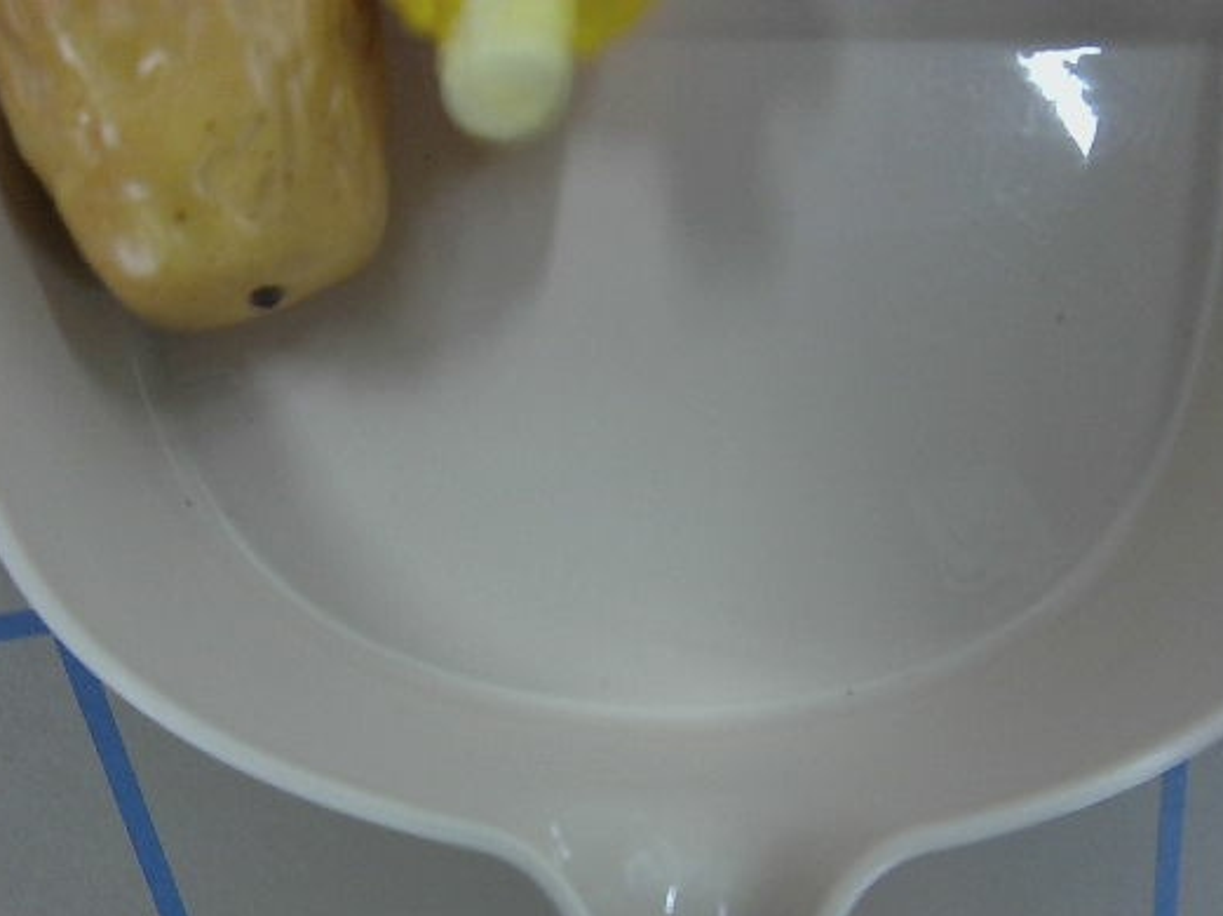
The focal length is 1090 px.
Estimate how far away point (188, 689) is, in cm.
15.3
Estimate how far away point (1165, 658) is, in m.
0.167
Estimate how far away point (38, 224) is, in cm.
18.1
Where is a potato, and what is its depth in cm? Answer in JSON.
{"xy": [188, 153], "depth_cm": 16.9}
